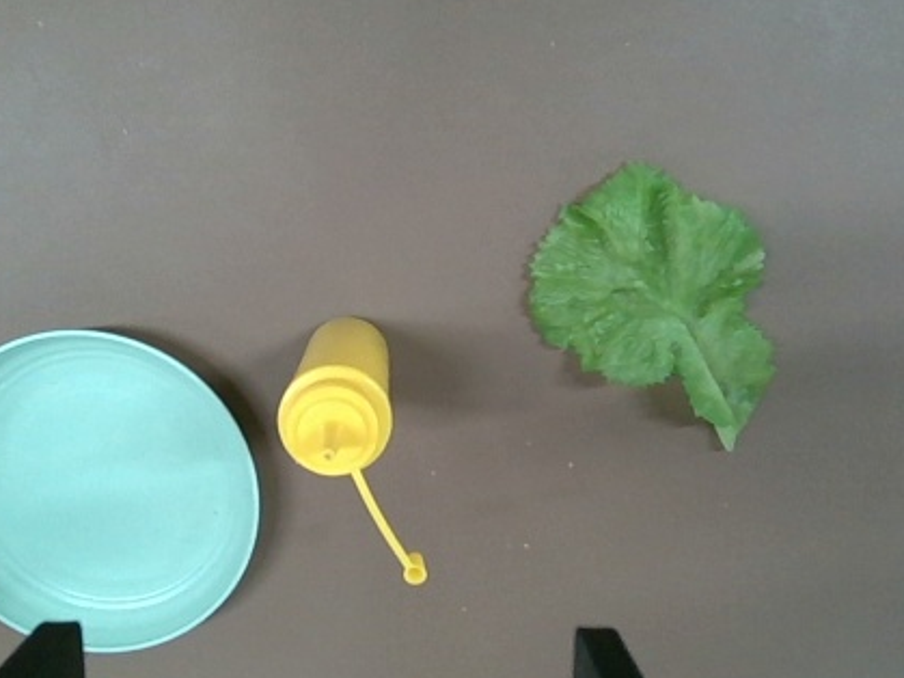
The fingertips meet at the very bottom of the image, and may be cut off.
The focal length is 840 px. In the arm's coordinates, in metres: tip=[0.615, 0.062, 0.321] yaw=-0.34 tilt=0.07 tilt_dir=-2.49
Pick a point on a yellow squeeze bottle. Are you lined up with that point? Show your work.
Yellow squeeze bottle: pixel (335, 404)
Spot straight below the gripper: (378, 408)
Error right in the picture ~ -0.017 m
Error up in the picture ~ 0.003 m
Picture right, in the arm's axes = (cos(yaw), sin(yaw)) = (cos(-0.34), sin(-0.34)) = (0.943, -0.333)
Picture up, in the arm's axes = (-sin(yaw), cos(yaw)) = (0.333, 0.943)
Move = error right * picture right + error up * picture up = -0.017 * (0.943, -0.333) + 0.003 * (0.333, 0.943) = (-0.015, 0.008) m
New position = tip + move = (0.615, 0.062) + (-0.015, 0.008) = (0.600, 0.070) m
Length of the move = sqrt((-0.015)**2 + 0.008**2) = 0.017 m
Lined up (within 0.02 m)? 0.017 < 0.02, so yes
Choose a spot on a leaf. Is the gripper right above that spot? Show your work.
Leaf: pixel (648, 268)
Spot straight below the gripper: (378, 408)
Error right in the picture ~ 0.143 m
Error up in the picture ~ 0.044 m
Picture right, in the arm's axes = (cos(yaw), sin(yaw)) = (cos(-0.34), sin(-0.34)) = (0.943, -0.333)
Picture up, in the arm's axes = (-sin(yaw), cos(yaw)) = (0.333, 0.943)
Move = error right * picture right + error up * picture up = 0.143 * (0.943, -0.333) + 0.044 * (0.333, 0.943) = (0.150, -0.006) m
New position = tip + move = (0.615, 0.062) + (0.150, -0.006) = (0.765, 0.056) m
Length of the move = sqrt(0.150**2 + (-0.006)**2) = 0.150 m
Lined up (within 0.02 m)? 0.150 >= 0.02, so no
